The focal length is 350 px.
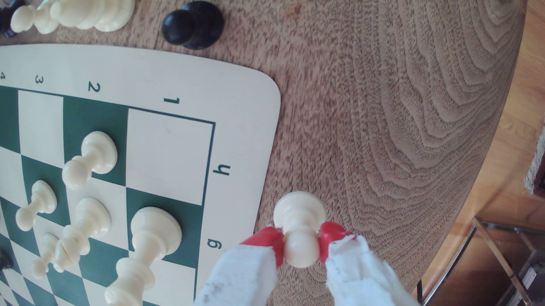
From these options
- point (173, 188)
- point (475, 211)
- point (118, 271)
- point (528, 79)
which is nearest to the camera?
point (118, 271)

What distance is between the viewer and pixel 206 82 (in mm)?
122

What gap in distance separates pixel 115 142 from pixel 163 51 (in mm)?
44

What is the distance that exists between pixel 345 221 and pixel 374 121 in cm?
4.6

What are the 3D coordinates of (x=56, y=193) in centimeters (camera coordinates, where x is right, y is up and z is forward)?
(-11.8, -1.7, 14.1)

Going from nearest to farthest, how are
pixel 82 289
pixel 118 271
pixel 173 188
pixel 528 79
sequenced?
pixel 118 271 → pixel 173 188 → pixel 82 289 → pixel 528 79

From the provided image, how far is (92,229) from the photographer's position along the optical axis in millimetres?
133

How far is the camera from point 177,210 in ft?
0.470

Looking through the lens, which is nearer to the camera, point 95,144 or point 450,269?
point 95,144

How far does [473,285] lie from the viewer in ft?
3.598

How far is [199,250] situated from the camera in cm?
15.2

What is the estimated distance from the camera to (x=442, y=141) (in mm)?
133

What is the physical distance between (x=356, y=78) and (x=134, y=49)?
0.279ft

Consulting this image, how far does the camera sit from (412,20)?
0.114 metres

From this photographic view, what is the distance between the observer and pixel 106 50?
0.115 metres

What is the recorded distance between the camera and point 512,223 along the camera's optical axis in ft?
3.195

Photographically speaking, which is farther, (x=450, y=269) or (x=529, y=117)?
(x=450, y=269)

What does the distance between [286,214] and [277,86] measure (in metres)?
0.045

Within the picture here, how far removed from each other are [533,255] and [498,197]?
1.062 ft

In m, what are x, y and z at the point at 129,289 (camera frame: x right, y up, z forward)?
(-0.054, -0.045, 0.102)

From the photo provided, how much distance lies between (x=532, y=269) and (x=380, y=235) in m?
1.143

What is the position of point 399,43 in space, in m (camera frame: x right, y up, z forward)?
(0.042, 0.043, 0.118)

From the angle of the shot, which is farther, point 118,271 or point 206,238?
point 206,238
